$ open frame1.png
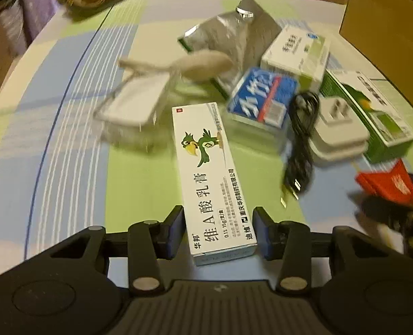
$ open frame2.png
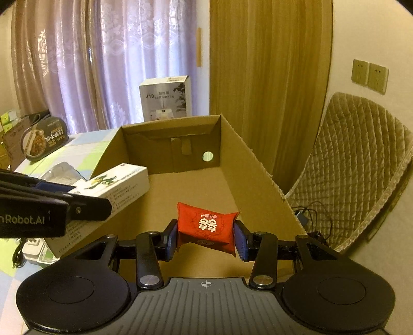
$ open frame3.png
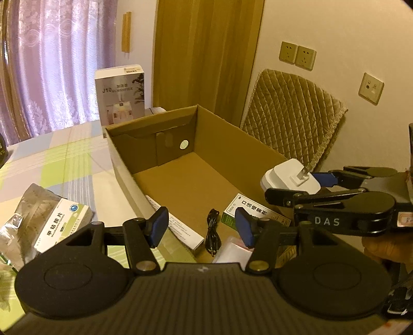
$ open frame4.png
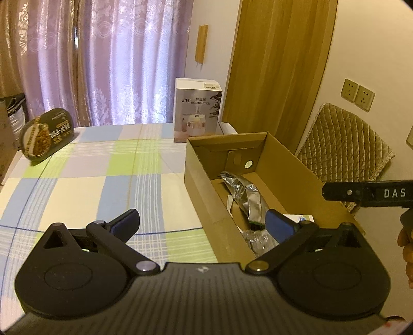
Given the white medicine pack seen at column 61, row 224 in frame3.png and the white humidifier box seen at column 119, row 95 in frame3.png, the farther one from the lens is the white humidifier box.
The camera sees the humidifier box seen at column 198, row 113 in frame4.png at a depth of 55.7 cm.
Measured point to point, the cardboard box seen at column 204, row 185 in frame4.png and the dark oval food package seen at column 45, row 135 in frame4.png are 51.2 cm apart.
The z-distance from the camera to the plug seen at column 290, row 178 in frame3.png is 20.0 cm.
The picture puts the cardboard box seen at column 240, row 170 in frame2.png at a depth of 30.8 cm.
